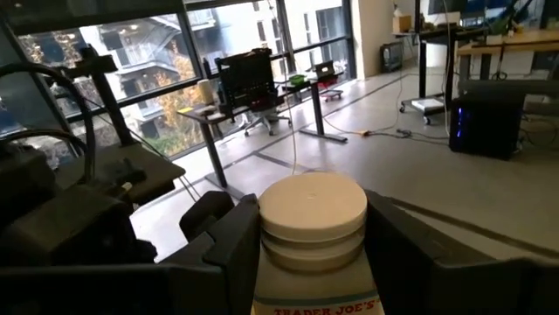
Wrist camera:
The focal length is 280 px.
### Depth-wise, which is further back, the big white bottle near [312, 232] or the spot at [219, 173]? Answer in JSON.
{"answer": "spot at [219, 173]"}

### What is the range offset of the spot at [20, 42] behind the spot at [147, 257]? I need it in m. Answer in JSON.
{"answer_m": 2.38}

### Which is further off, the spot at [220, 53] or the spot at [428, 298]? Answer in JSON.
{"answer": "spot at [220, 53]"}

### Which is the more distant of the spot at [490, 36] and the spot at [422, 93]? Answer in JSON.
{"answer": "spot at [422, 93]"}

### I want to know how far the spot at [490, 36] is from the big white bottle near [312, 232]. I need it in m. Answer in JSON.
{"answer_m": 3.15}

